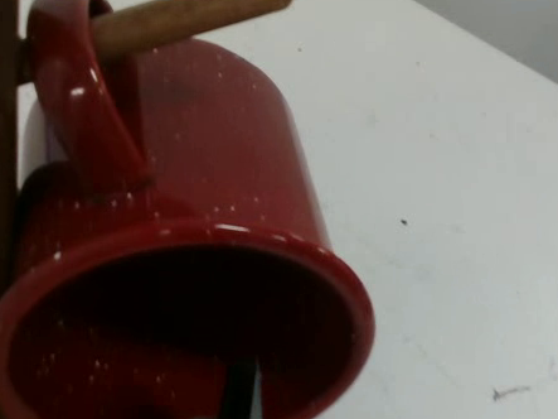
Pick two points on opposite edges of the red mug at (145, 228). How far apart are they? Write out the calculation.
True size ~ 8.1 cm
Endpoints: (19, 210), (334, 255)
Size in the image = sqrt((334 - 19)**2 + (255 - 210)**2) = 318 px
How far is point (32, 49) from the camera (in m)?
0.164
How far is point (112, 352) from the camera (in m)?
0.243
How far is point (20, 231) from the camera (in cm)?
19.3
